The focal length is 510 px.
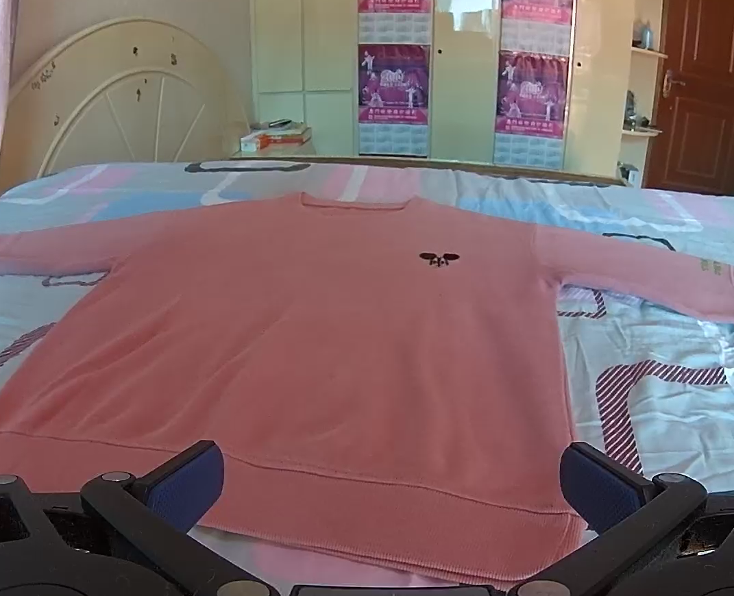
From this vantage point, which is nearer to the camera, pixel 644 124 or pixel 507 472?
pixel 507 472

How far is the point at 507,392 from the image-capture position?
1.284ft

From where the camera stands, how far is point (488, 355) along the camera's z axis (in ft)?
1.425

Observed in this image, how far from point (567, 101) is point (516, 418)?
2.667 metres

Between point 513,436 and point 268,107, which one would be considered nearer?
point 513,436

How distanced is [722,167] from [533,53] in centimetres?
172.1

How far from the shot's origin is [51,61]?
116.4cm

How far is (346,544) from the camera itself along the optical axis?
0.904ft

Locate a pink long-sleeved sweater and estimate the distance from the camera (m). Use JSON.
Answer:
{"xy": [325, 355], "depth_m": 0.435}

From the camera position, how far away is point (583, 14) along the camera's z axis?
7.480ft

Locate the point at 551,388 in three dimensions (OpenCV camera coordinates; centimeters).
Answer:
(15.0, 7.3, 39.4)

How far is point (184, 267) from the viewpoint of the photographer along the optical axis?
0.580 meters

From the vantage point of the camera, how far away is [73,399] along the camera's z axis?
39.0 cm

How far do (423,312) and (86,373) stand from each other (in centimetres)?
32.6

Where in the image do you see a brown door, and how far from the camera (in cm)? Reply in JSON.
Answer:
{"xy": [709, 68], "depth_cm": 258.9}

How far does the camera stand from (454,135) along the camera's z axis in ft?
8.975

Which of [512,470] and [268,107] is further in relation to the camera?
[268,107]

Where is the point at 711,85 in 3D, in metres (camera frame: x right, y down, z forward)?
(2.280, -1.474, 2.648)

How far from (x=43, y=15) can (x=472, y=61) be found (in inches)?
83.38
